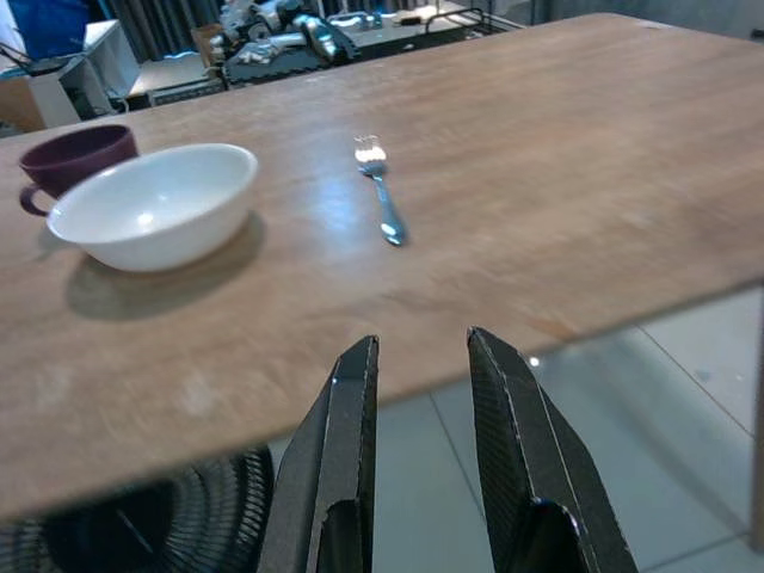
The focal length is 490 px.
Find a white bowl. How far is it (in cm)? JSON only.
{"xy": [160, 209], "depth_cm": 39.2}
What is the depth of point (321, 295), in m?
0.296
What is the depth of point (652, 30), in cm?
71.9
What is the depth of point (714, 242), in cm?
28.5
